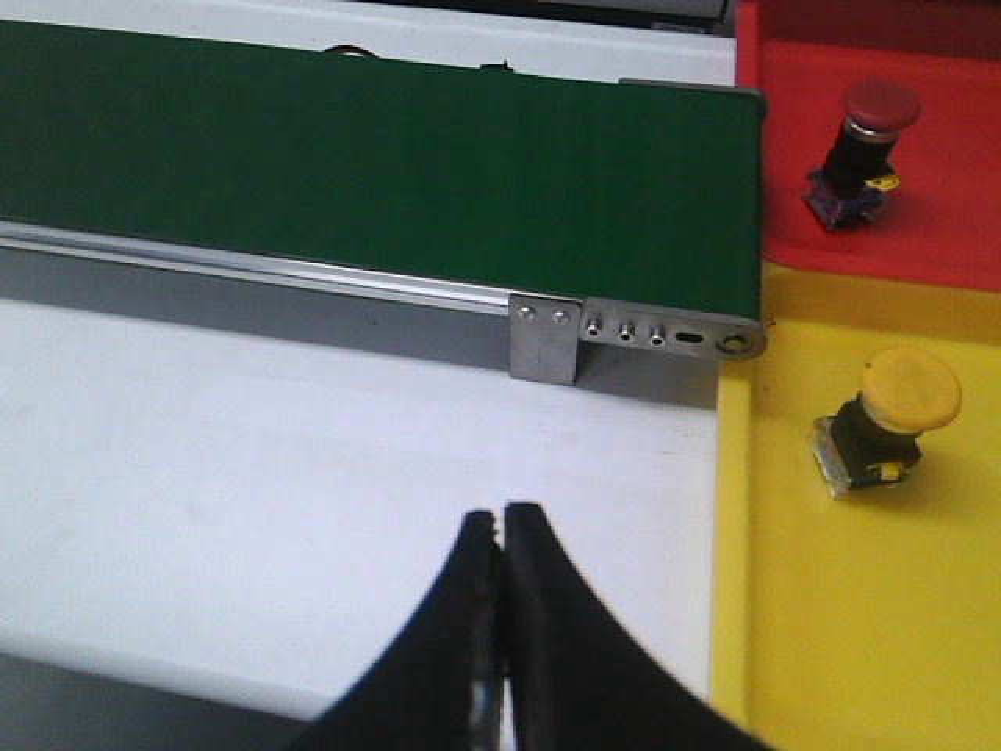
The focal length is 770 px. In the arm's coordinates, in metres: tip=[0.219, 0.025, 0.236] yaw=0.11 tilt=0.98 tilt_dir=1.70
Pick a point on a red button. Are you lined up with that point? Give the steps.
Red button: pixel (881, 105)
Spot straight below the gripper: below the picture
Offset right in the picture ≈ 0.187 m
Offset up in the picture ≈ 0.288 m
Picture right, in the arm's axes = (cos(yaw), sin(yaw)) = (cos(0.11), sin(0.11)) = (0.994, 0.110)
Picture up, in the arm's axes = (-sin(yaw), cos(yaw)) = (-0.110, 0.994)
Move = offset right · picture right + offset up · picture up = 0.187 · (0.994, 0.110) + 0.288 · (-0.110, 0.994) = (0.154, 0.307) m
Target = tip + move = (0.219, 0.025) + (0.154, 0.307) = (0.373, 0.332) m
Distance to move = √(0.154² + 0.307²) = 0.343 m
Lined up (within 0.02 m)? 0.343 ≥ 0.02, so no
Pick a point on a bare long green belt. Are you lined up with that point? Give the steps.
Bare long green belt: pixel (579, 210)
Spot straight below the gripper: below the picture
Offset right in the picture ≈ 0.031 m
Offset up in the picture ≈ 0.231 m
Picture right, in the arm's axes = (cos(yaw), sin(yaw)) = (cos(0.11), sin(0.11)) = (0.994, 0.110)
Picture up, in the arm's axes = (-sin(yaw), cos(yaw)) = (-0.110, 0.994)
Move = offset right · picture right + offset up · picture up = 0.031 · (0.994, 0.110) + 0.231 · (-0.110, 0.994) = (0.005, 0.233) m
Target = tip + move = (0.219, 0.025) + (0.005, 0.233) = (0.224, 0.258) m
Distance to move = √(0.005² + 0.233²) = 0.233 m
Lined up (within 0.02 m)? 0.233 ≥ 0.02, so no
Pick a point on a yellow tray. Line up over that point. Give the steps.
Yellow tray: pixel (856, 603)
Spot straight below the gripper: below the picture
Offset right in the picture ≈ 0.139 m
Offset up in the picture ≈ 0.064 m
Picture right, in the arm's axes = (cos(yaw), sin(yaw)) = (cos(0.11), sin(0.11)) = (0.994, 0.110)
Picture up, in the arm's axes = (-sin(yaw), cos(yaw)) = (-0.110, 0.994)
Move = offset right · picture right + offset up · picture up = 0.139 · (0.994, 0.110) + 0.064 · (-0.110, 0.994) = (0.131, 0.079) m
Target = tip + move = (0.219, 0.025) + (0.131, 0.079) = (0.350, 0.104) m
Distance to move = √(0.131² + 0.079²) = 0.153 m
Lined up already (within 0.02 m)? 0.153 ≥ 0.02, so no
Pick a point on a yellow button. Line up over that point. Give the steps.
Yellow button: pixel (912, 395)
Spot straight below the gripper: below the picture
Offset right in the picture ≈ 0.152 m
Offset up in the picture ≈ 0.120 m
Picture right, in the arm's axes = (cos(yaw), sin(yaw)) = (cos(0.11), sin(0.11)) = (0.994, 0.110)
Picture up, in the arm's axes = (-sin(yaw), cos(yaw)) = (-0.110, 0.994)
Move = offset right · picture right + offset up · picture up = 0.152 · (0.994, 0.110) + 0.120 · (-0.110, 0.994) = (0.138, 0.136) m
Target = tip + move = (0.219, 0.025) + (0.138, 0.136) = (0.357, 0.161) m
Distance to move = √(0.138² + 0.136²) = 0.194 m
Lined up already (within 0.02 m)? 0.194 ≥ 0.02, so no
